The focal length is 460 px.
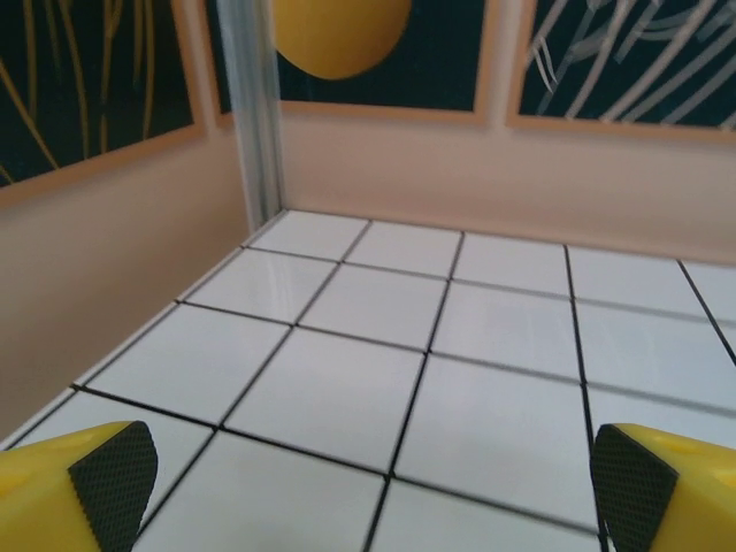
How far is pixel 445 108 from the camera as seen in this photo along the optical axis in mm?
458

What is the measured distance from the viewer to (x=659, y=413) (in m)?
0.263

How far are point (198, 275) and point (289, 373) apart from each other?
201 millimetres

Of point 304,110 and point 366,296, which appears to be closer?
point 366,296

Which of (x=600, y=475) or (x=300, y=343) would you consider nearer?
(x=600, y=475)

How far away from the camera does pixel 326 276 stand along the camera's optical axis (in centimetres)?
39.8

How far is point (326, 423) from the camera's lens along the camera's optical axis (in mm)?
257

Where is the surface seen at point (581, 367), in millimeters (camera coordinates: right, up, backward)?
(142, -58, -298)

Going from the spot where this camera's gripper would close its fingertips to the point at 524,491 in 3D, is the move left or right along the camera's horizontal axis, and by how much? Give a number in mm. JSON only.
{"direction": "right", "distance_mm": 76}

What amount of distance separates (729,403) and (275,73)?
486 mm

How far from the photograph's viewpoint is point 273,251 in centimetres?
43.9

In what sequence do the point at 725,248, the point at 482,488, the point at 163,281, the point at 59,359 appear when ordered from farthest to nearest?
1. the point at 725,248
2. the point at 163,281
3. the point at 59,359
4. the point at 482,488

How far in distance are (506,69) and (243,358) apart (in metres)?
0.351

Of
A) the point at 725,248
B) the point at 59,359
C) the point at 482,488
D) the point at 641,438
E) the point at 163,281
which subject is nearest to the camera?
the point at 641,438

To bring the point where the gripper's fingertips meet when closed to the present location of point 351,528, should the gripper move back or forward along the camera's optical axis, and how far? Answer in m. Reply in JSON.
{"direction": "forward", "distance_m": 0.111}

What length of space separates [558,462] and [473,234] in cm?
27.6

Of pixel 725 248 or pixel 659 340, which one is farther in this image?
pixel 725 248

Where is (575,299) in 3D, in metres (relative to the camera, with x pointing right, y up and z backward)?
(0.170, -0.017, -0.367)

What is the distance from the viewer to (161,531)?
0.667 feet

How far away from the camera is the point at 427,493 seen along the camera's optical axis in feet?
0.720

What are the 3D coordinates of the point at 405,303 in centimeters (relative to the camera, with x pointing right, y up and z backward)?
(3.1, -1.9, -36.2)

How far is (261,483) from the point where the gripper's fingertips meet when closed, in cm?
15.6

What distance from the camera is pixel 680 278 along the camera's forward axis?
0.393 meters

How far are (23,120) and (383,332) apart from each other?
0.887 feet

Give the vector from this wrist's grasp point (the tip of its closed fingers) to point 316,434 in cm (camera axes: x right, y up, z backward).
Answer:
(-2.9, -5.2, -15.7)

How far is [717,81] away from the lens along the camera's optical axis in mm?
381

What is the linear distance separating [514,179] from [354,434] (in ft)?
1.083
